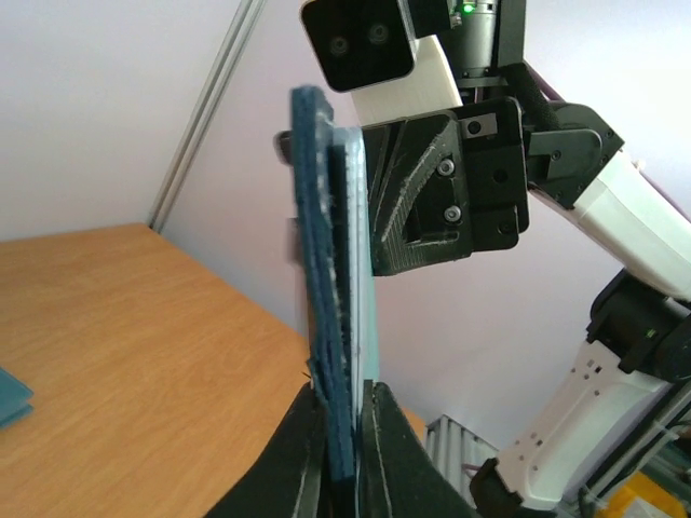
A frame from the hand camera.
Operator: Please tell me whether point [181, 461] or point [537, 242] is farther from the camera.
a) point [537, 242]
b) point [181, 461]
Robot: a
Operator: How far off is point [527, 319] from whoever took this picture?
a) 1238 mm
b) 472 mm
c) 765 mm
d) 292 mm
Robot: c
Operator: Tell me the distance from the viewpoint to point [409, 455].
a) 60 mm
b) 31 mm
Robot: a
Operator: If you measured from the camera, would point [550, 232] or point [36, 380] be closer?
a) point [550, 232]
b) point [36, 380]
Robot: b
